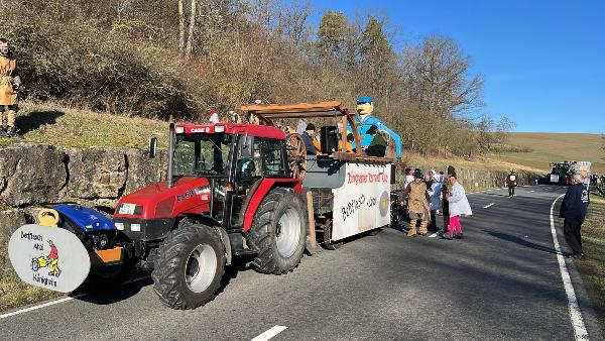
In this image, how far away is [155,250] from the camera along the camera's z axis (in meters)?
5.54

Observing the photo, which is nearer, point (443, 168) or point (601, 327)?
point (601, 327)

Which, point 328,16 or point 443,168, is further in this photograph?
point 328,16

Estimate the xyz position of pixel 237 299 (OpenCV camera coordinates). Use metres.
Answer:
(-0.82, 1.62, 5.77)

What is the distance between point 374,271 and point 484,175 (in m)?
41.7

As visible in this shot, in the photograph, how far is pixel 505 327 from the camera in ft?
16.3

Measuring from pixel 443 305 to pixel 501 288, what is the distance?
4.69 feet

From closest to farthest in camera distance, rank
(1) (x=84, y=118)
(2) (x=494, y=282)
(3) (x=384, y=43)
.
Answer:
(2) (x=494, y=282) < (1) (x=84, y=118) < (3) (x=384, y=43)

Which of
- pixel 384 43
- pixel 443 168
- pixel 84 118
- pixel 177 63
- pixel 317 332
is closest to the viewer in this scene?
pixel 317 332

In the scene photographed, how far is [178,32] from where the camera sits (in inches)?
934

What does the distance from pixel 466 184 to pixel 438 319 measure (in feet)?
123

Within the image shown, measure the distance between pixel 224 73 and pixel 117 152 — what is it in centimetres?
1345

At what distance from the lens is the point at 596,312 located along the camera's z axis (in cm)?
559

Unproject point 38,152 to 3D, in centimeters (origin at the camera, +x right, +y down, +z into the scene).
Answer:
(-419, -28, 728)

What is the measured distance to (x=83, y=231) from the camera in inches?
199

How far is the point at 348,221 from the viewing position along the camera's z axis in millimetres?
8922

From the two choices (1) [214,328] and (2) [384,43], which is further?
(2) [384,43]

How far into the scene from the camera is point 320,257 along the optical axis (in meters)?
8.33

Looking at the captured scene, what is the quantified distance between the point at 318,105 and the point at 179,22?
56.4ft

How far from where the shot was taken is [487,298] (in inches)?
239

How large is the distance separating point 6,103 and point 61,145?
48.3 inches

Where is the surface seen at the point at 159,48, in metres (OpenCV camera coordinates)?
(-4.98, -4.24, 16.00)

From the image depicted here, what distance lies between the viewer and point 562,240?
1140cm
